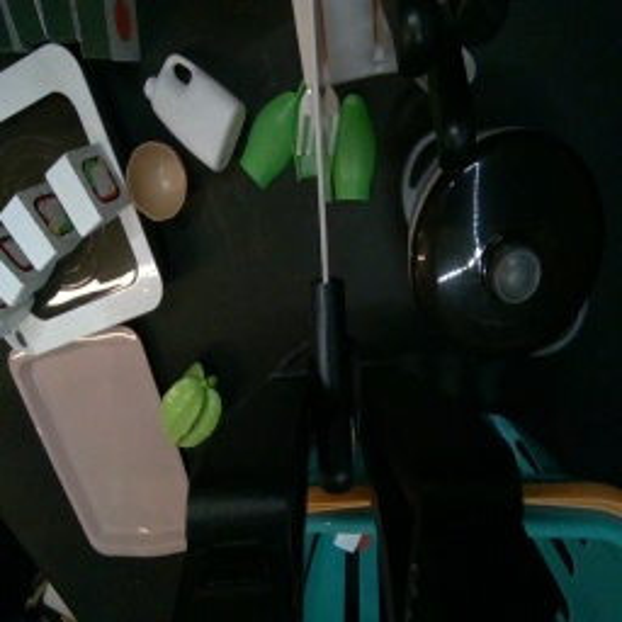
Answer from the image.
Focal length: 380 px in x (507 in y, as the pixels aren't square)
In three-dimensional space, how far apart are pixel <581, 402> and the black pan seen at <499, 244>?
172 mm.
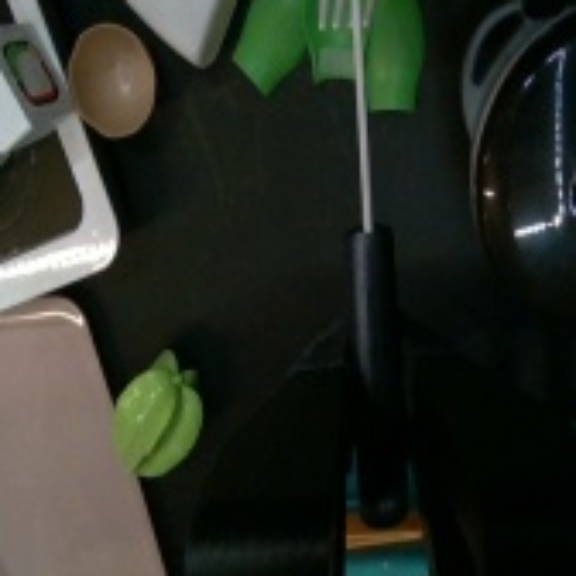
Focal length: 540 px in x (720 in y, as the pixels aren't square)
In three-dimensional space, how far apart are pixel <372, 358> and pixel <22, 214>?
249 mm.
